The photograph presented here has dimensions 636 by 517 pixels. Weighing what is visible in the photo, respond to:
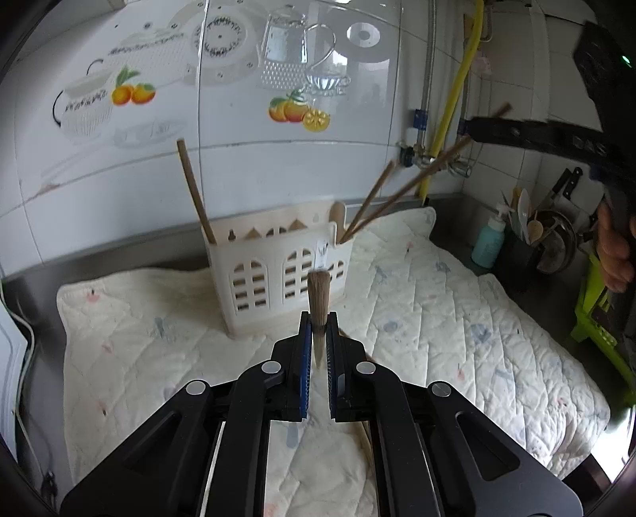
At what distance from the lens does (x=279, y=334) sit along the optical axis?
1.017 ft

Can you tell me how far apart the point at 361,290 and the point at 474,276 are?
0.257m

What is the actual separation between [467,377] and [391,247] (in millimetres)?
308

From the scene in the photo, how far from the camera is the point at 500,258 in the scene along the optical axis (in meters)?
0.476

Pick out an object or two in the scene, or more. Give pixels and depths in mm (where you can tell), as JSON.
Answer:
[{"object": "white plastic utensil holder", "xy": [278, 278], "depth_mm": 278}, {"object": "utensil pot", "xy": [548, 238]}, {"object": "teal bottle", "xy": [489, 242], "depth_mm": 475}, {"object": "wooden chopstick", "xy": [318, 294], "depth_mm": 127}, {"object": "quilted mat", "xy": [437, 318], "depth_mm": 350}]

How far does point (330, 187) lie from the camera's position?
0.409 meters

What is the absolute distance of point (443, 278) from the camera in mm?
440

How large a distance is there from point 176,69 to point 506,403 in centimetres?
60.6

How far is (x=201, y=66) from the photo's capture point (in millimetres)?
213

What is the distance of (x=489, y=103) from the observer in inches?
17.06

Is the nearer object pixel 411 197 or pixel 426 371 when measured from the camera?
pixel 426 371

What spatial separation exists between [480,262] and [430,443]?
1.898 feet

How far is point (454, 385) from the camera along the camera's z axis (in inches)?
9.75

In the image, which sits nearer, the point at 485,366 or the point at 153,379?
the point at 153,379

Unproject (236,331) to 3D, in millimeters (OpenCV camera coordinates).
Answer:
(-107, 94, 291)

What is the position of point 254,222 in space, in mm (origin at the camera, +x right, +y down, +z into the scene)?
(-81, -43, 294)

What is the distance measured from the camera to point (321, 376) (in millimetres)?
261

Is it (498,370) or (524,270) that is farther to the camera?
(524,270)
